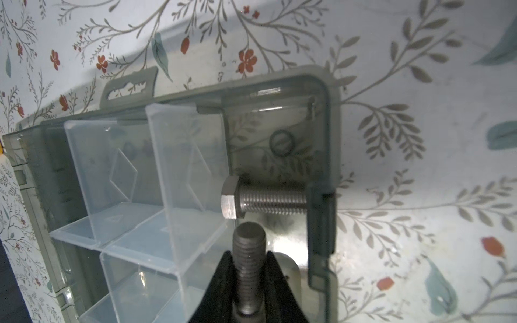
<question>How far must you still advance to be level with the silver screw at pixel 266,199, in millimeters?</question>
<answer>21 mm</answer>
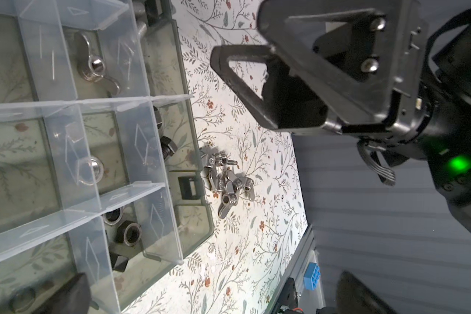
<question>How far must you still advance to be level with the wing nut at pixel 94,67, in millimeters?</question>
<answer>176 mm</answer>
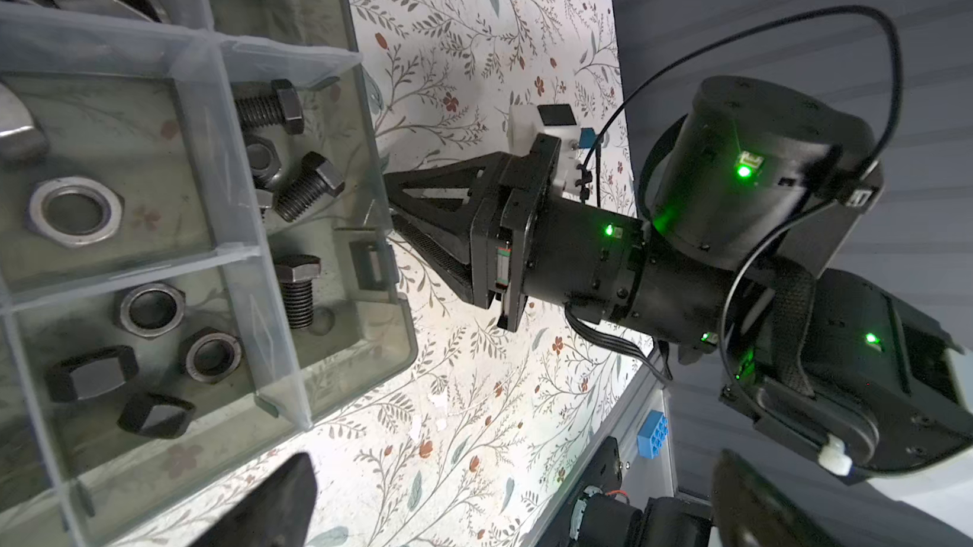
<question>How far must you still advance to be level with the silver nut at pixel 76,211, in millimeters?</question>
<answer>82 mm</answer>
